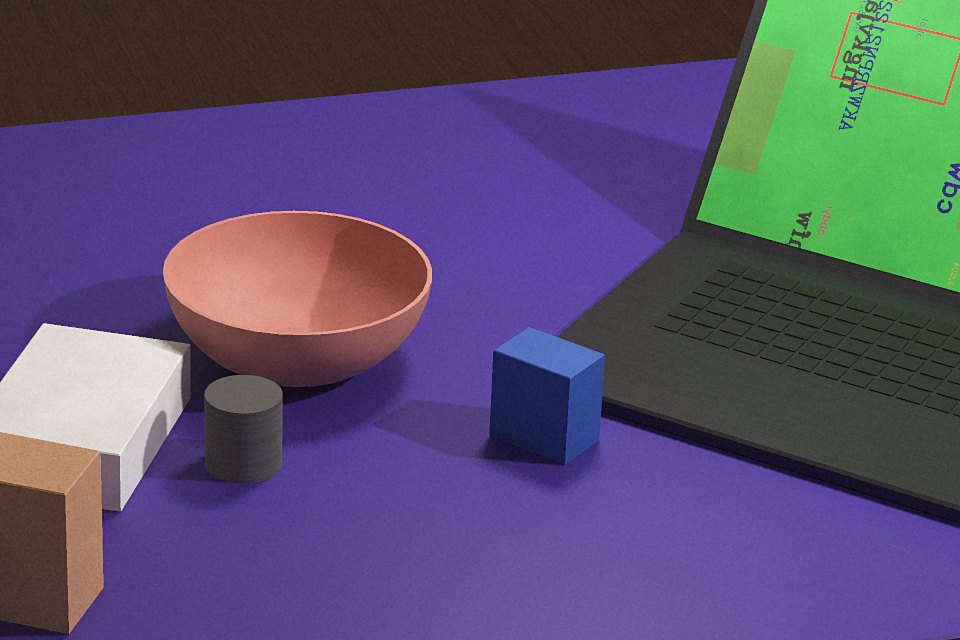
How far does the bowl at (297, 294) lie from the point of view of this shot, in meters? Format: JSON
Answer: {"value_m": 2.06}
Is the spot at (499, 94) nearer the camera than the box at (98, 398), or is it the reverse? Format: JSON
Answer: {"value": "box at (98, 398)"}
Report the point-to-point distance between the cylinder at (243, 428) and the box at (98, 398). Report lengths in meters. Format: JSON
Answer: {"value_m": 0.09}
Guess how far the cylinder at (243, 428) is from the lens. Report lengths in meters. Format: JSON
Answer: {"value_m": 1.86}
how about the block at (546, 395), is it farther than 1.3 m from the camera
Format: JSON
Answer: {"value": true}
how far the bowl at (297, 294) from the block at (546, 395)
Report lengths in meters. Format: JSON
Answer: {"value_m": 0.24}
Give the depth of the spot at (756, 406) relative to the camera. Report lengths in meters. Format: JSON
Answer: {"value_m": 1.96}
